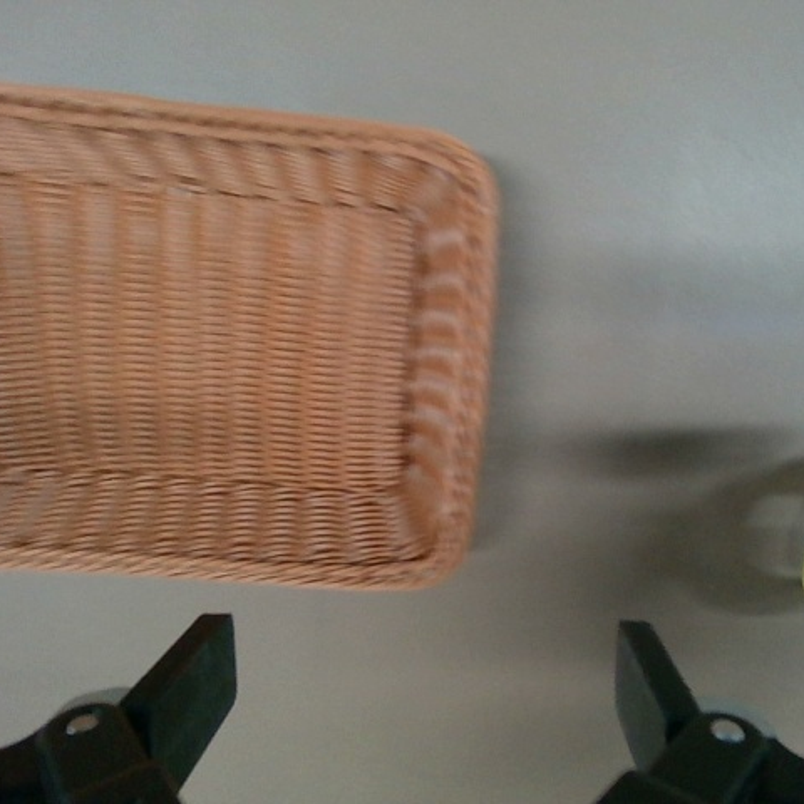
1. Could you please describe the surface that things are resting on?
A plain, smooth grey surface.
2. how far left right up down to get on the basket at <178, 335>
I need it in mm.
left: 159 / up: 86
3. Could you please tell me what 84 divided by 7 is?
84 divided by 7 is 12.
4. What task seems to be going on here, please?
A gripper with open jaws seems to be moving above a table, perhaps to pick something up or put it down, though the exact task isn't clear.
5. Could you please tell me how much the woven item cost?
I'm sorry, but I can't tell its price from the photo.
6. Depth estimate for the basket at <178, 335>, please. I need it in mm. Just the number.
378
